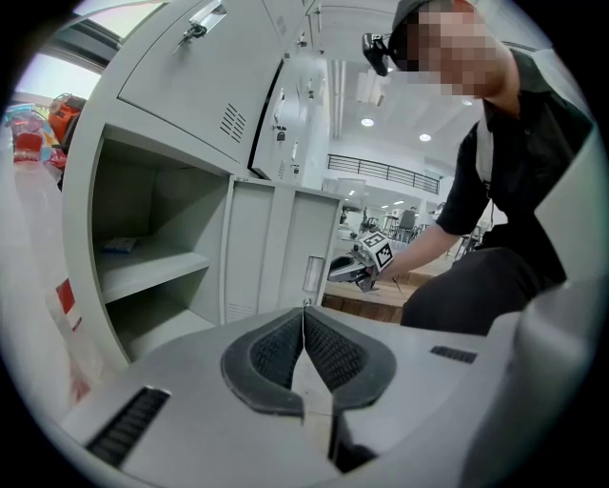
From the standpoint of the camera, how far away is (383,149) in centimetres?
566.3

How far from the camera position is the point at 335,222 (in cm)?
30.7

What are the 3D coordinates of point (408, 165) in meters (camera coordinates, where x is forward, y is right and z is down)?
(5.496, 5.038, -3.641)

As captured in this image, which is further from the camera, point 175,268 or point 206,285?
point 206,285

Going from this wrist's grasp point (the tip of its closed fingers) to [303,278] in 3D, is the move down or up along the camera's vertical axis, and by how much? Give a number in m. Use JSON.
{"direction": "down", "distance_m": 0.034}

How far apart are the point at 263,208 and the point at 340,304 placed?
0.548 metres

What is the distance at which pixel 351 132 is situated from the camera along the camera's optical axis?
18.770 feet

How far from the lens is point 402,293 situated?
2.499ft

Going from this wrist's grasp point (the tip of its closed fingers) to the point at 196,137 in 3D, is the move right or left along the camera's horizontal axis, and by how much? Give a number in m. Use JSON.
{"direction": "left", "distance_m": 0.177}

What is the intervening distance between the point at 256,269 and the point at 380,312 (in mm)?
625

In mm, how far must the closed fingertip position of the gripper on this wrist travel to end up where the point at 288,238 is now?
221

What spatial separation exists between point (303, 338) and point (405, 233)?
4460 mm

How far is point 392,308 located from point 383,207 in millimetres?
6847

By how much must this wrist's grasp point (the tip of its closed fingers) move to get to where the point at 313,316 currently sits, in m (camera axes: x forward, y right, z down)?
(-0.017, -0.001, -0.001)

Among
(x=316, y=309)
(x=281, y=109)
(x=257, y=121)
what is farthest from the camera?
(x=281, y=109)

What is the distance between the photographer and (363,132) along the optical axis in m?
5.537

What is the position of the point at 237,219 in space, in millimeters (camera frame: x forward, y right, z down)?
(309, -150, -49)

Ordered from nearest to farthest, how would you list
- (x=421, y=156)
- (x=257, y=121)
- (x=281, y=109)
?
(x=257, y=121) < (x=281, y=109) < (x=421, y=156)

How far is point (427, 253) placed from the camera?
372mm

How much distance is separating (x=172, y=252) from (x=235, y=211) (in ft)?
0.746

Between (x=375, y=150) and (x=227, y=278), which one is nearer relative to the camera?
(x=227, y=278)

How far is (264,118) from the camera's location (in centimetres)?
31.6

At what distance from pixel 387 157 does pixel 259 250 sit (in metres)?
7.868

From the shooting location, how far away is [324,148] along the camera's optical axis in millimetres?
1223

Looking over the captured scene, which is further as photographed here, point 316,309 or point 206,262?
point 206,262

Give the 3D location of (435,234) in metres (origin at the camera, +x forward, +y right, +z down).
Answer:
(0.372, 0.431, -0.021)

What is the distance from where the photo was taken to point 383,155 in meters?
5.738
